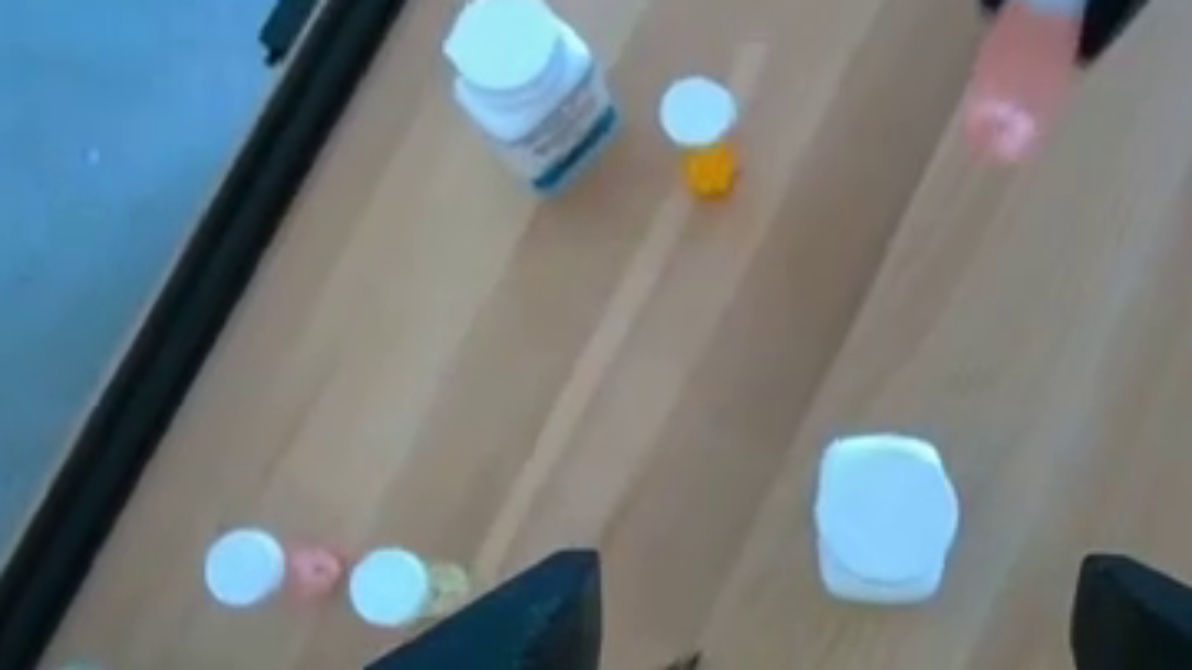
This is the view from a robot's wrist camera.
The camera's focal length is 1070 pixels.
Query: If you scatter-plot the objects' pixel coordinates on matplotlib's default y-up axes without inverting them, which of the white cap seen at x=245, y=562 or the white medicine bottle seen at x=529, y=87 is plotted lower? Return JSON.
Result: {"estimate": "the white medicine bottle"}
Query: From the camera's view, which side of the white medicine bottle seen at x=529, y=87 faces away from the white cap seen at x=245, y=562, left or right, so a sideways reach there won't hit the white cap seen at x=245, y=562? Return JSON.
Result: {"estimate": "right"}
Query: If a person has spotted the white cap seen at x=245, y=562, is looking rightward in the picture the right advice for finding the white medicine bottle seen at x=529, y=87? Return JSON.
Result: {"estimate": "yes"}
